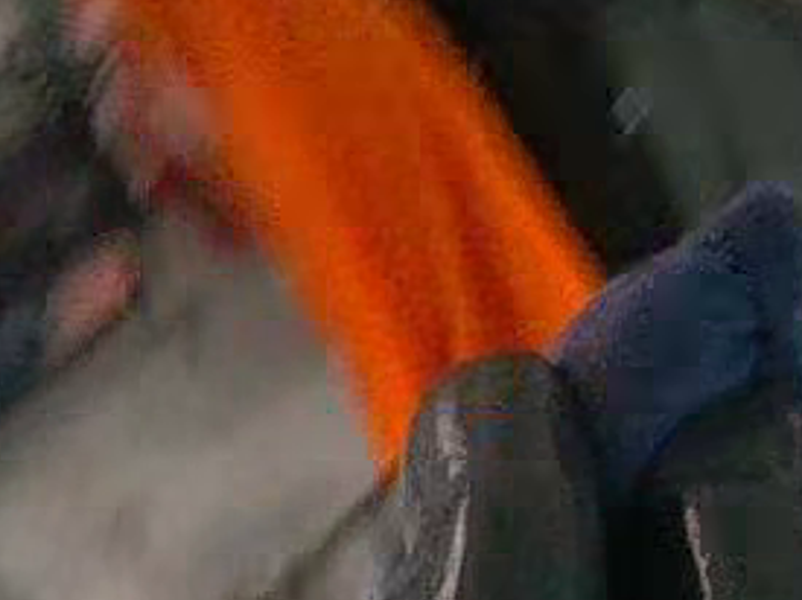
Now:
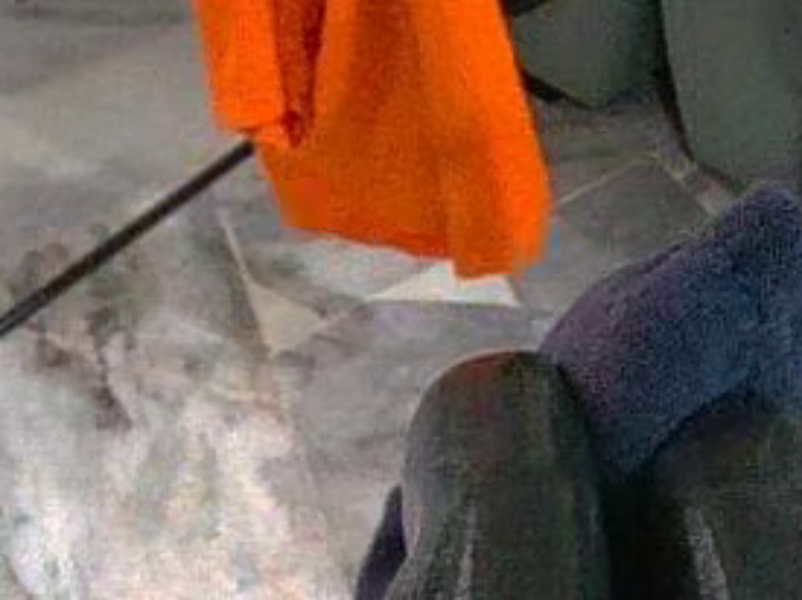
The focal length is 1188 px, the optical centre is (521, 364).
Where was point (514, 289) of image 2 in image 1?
hidden
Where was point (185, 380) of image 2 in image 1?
out of view
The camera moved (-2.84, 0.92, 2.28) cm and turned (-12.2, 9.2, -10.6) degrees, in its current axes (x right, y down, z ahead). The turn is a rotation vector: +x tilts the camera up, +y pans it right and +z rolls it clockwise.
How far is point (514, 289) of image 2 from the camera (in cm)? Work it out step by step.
Match in image 1: hidden, so can't triangulate
Depth by eye ≈ 112.4 cm
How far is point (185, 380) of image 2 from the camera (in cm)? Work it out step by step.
Match in image 1: out of view, so can't triangulate
Depth by eye ≈ 107.2 cm
